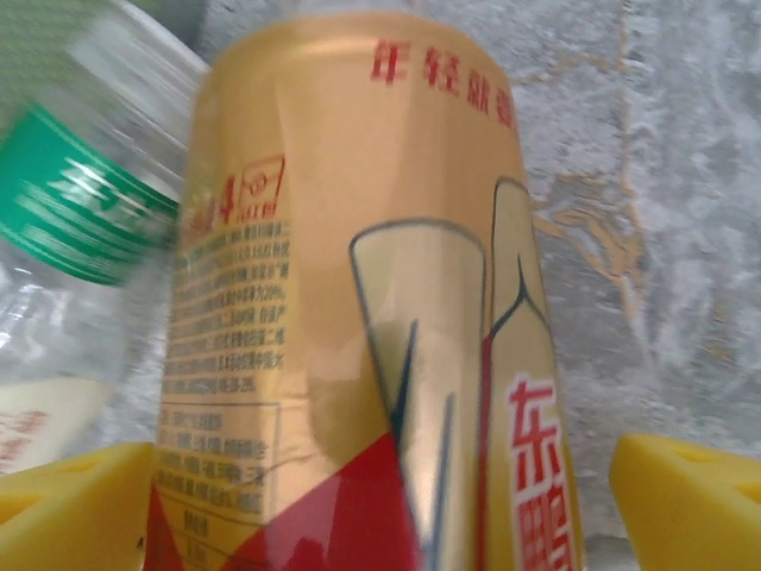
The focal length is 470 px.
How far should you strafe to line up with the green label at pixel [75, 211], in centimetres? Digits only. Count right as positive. -6.6
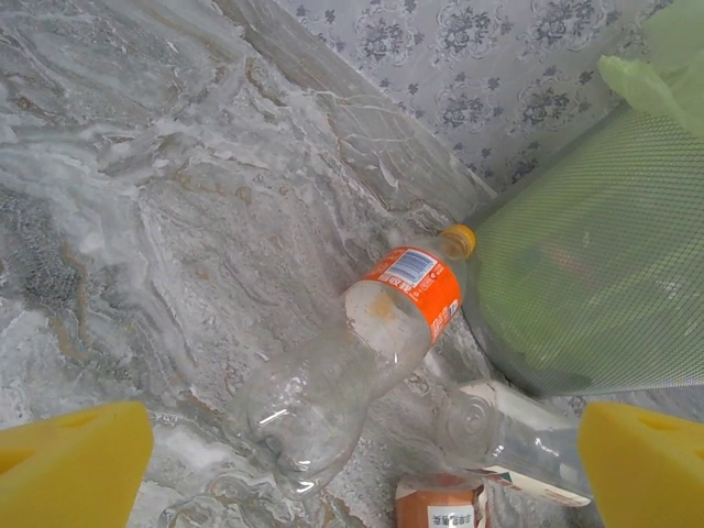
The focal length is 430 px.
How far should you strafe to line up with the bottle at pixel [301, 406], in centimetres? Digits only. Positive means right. -3.1
